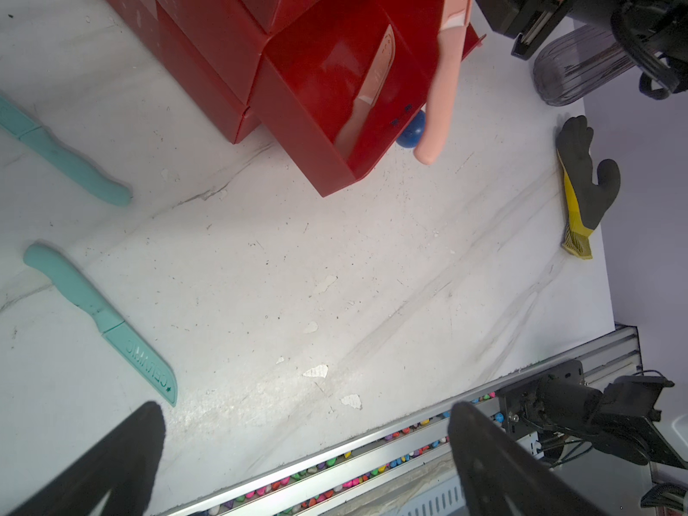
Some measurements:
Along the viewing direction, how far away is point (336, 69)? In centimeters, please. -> 25.9
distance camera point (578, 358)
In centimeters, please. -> 55.7
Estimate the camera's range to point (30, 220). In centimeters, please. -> 20.8
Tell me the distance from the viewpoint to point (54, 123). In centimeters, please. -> 21.8
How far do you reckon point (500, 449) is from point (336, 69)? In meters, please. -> 0.277
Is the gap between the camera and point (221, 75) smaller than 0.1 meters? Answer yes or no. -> no
